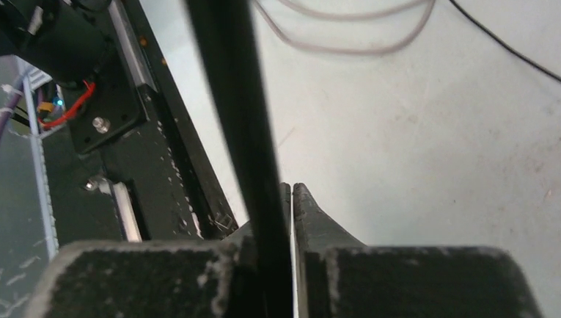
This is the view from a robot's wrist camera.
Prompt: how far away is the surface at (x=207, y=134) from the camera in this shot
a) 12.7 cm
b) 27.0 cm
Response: b

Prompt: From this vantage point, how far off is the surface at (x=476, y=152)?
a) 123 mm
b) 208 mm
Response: b

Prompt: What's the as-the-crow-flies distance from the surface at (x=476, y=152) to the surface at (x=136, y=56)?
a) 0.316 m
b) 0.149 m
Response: a

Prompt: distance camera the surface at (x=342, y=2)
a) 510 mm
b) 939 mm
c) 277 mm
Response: c

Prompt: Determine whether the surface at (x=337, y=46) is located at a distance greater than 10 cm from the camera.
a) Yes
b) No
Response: a

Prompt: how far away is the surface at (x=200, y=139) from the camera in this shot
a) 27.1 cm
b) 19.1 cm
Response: a

